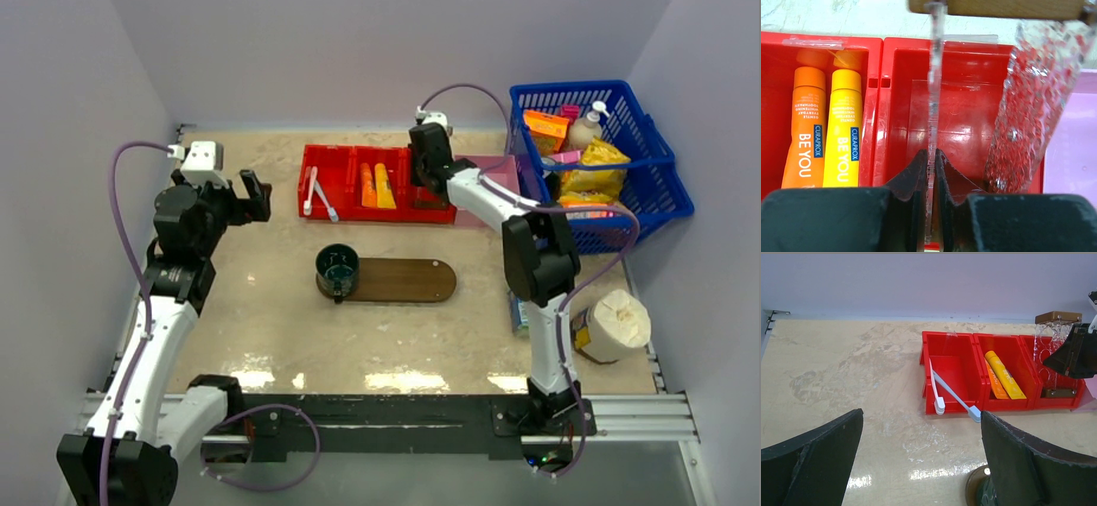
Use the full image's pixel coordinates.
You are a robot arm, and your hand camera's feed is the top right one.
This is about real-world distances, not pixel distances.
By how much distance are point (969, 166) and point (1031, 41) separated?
0.140m

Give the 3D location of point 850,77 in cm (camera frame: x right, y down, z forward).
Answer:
(-8.3, -5.2, 20.5)

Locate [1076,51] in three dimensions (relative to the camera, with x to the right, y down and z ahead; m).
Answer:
(0.059, -0.032, 0.084)

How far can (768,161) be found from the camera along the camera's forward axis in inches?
7.45

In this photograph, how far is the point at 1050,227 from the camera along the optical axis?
30 mm

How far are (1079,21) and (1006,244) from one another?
90 millimetres

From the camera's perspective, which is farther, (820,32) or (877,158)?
(820,32)

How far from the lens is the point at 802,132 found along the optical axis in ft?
0.632

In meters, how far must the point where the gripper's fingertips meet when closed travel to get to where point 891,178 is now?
0.041

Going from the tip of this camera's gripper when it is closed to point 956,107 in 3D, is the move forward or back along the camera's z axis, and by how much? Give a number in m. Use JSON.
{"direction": "forward", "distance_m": 0.075}

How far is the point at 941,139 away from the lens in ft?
0.734

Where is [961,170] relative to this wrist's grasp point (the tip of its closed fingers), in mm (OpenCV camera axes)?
(32, 26, 72)

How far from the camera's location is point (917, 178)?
0.091 meters

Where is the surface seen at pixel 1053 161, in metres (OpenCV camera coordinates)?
(0.128, 0.034, 0.218)

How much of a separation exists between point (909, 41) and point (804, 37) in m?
0.080

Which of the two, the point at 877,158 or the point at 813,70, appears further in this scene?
the point at 813,70

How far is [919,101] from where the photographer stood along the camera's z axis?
0.226 m

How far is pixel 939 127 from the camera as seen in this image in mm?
224

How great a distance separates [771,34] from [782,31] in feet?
0.350

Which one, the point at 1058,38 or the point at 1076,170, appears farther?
the point at 1076,170

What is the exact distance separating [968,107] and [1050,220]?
19.7cm

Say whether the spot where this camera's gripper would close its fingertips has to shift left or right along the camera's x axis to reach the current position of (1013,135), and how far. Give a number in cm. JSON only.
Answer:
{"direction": "right", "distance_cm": 5.7}

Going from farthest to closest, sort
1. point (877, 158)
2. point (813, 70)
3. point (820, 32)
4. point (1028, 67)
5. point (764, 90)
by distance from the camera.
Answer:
point (820, 32) > point (813, 70) > point (764, 90) > point (877, 158) > point (1028, 67)

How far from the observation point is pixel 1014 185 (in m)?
0.142

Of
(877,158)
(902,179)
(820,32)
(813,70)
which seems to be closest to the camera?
(902,179)

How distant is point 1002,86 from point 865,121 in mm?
147

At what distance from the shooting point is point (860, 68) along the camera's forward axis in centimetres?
19.5
